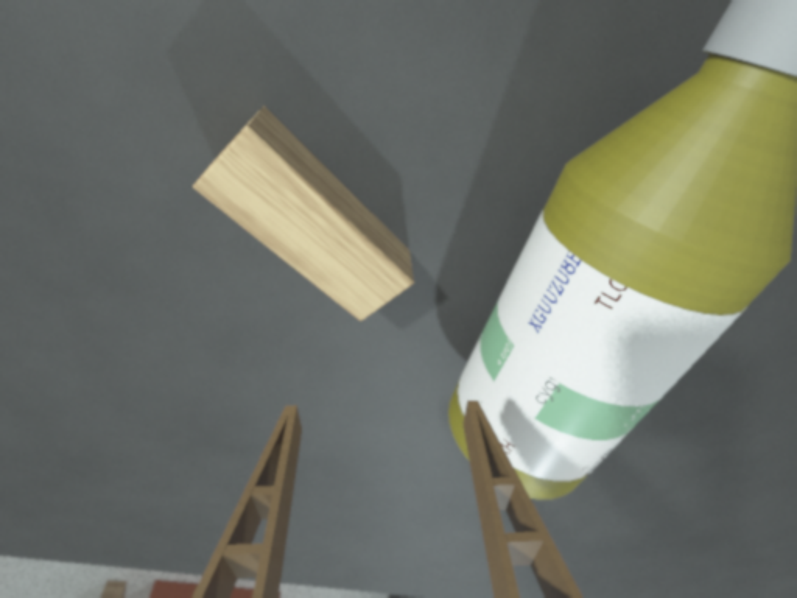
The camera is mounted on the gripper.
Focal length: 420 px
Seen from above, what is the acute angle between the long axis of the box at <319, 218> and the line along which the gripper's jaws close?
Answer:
Approx. 49°.
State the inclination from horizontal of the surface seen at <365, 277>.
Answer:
Approx. 0°.
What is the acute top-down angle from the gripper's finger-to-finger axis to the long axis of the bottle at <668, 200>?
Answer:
Approx. 77°.
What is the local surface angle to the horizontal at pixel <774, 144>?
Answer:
Approx. 32°.
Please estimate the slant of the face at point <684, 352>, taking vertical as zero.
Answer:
Approx. 78°.
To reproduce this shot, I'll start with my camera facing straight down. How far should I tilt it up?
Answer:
Approx. 38°.
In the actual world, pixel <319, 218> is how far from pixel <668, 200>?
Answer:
Approx. 10.0 cm.
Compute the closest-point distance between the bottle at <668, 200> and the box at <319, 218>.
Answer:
Approx. 3.5 cm.
